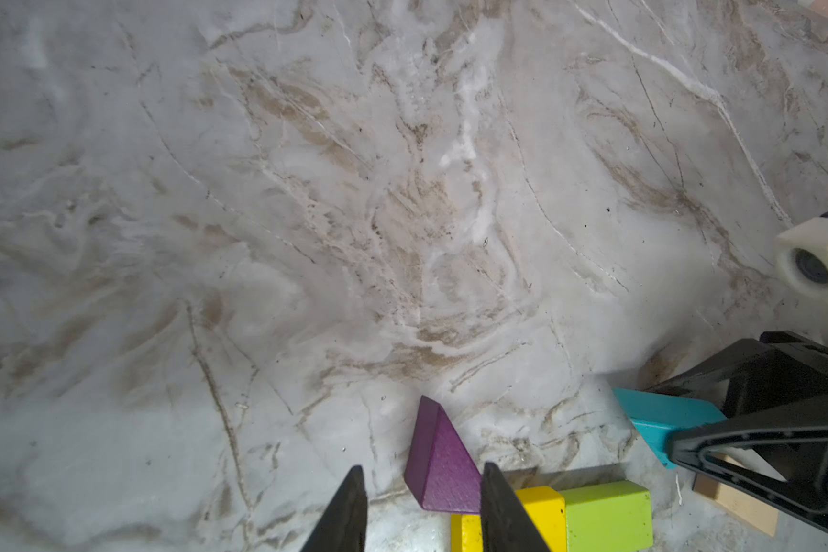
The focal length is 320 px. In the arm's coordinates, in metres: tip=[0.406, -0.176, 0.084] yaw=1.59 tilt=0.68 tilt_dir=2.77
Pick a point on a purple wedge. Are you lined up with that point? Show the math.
Purple wedge: at (441, 458)
Spot straight below the gripper: (381, 426)
Error right in the image ≈ 0.021 m
Error up in the image ≈ -0.007 m
Image right, in the arm's axes = (cos(yaw), sin(yaw)) = (cos(1.59), sin(1.59)) = (-0.019, 1.000)
Image up, in the arm's axes = (-sin(yaw), cos(yaw)) = (-1.000, -0.019)
Move = error right * image right + error up * image up = 0.021 * (-0.019, 1.000) + (-0.007) * (-1.000, -0.019) = (0.007, 0.021) m
Target = tip + move = (0.406, -0.176) + (0.007, 0.021) = (0.413, -0.155) m
Length of the move = sqrt(0.007^2 + 0.021^2) = 0.022 m
Lined up (within 0.02 m)? 0.022 >= 0.02, so no
